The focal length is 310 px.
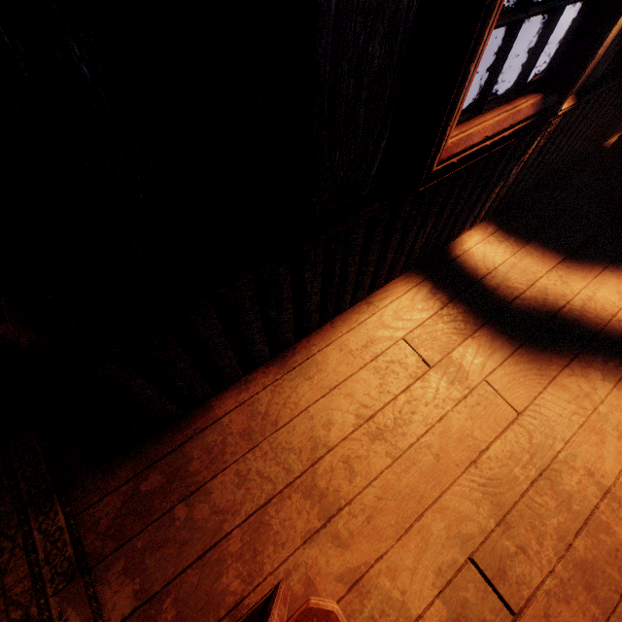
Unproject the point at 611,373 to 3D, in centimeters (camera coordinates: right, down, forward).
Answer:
(185, 39, 192)

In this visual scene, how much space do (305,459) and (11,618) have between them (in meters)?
1.34

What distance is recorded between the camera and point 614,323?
2111 mm

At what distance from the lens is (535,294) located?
2.22 m

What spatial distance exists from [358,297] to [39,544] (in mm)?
2039

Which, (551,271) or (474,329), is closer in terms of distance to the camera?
(474,329)

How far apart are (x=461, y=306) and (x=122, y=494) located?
89.0 inches

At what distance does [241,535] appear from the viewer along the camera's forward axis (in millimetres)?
1454

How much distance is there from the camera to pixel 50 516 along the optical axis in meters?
1.46

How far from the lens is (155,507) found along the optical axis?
1506 millimetres

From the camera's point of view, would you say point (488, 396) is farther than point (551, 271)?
No

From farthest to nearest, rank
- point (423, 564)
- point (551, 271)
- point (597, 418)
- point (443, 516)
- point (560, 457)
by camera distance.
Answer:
point (551, 271), point (597, 418), point (560, 457), point (443, 516), point (423, 564)

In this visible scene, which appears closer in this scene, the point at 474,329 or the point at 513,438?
the point at 513,438

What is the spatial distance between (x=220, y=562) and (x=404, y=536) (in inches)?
33.7

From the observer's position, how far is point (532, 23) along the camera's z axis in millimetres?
7598

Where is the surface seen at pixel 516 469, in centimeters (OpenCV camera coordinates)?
(107, 83, 162)

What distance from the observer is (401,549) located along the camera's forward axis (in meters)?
1.44

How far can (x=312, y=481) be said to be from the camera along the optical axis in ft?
5.17

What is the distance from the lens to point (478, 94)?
1.44m

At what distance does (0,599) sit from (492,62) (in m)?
3.08

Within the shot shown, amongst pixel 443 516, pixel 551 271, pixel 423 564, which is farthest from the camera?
pixel 551 271

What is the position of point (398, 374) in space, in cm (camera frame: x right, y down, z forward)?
(53, 39, 189)

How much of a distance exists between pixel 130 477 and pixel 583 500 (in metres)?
2.28
